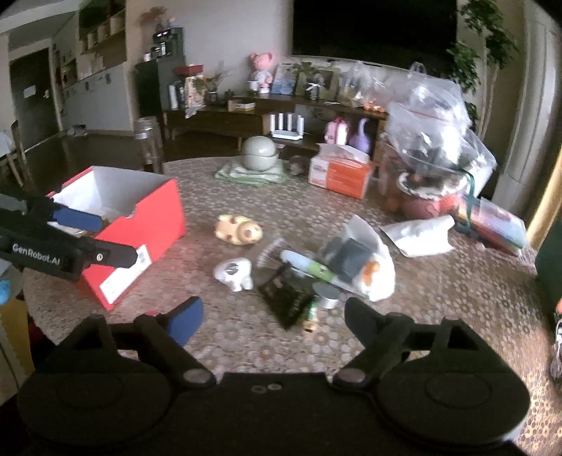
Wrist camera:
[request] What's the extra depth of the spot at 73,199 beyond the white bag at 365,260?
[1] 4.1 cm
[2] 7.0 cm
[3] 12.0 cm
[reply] [3] 12.0 cm
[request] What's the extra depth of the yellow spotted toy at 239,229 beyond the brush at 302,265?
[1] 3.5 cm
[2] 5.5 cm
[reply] [2] 5.5 cm
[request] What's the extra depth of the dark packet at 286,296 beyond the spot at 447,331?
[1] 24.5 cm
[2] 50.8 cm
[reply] [1] 24.5 cm
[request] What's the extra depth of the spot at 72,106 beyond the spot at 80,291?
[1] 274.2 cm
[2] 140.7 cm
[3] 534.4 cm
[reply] [1] 274.2 cm
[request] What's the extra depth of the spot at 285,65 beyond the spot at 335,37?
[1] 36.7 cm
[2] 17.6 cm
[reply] [1] 36.7 cm
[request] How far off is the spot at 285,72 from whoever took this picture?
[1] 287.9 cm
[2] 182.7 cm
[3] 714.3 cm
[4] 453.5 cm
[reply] [2] 182.7 cm
